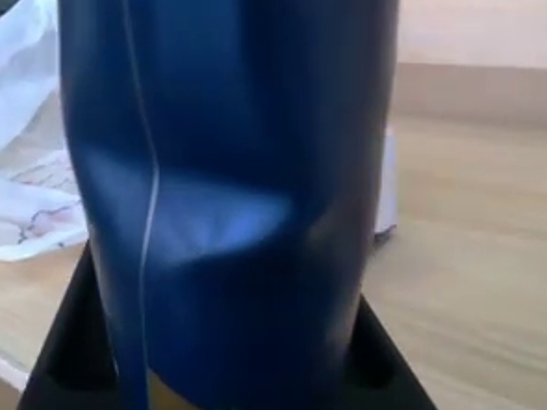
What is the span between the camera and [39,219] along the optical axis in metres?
0.440

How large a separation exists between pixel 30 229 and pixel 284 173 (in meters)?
0.415

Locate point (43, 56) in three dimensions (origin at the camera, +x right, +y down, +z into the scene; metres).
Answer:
(-0.234, -0.152, 0.595)

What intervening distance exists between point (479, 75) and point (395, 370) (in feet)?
1.849

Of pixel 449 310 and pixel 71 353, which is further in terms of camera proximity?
pixel 449 310

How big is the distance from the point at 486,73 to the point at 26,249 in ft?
1.460

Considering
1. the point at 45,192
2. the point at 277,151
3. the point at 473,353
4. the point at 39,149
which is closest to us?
the point at 277,151

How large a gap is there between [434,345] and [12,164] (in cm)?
41.4

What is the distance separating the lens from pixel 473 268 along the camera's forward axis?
0.356m

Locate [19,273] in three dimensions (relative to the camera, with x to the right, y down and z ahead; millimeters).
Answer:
(-172, 47, 388)

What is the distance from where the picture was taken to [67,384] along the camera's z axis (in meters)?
0.078

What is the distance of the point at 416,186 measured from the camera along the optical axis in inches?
17.38

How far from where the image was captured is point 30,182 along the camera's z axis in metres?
0.513

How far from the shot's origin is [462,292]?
1.113ft

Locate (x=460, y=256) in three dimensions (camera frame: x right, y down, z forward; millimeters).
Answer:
(102, 30, 366)

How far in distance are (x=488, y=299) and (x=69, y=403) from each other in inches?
11.49

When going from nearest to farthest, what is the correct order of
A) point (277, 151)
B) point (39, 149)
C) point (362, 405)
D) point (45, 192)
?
point (277, 151) < point (362, 405) < point (45, 192) < point (39, 149)

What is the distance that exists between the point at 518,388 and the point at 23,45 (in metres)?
0.515

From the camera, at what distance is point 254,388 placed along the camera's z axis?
61 millimetres

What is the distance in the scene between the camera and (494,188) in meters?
0.430

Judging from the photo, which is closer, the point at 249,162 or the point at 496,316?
the point at 249,162

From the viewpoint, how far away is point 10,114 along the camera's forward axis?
562mm

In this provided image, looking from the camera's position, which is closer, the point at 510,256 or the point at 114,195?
the point at 114,195
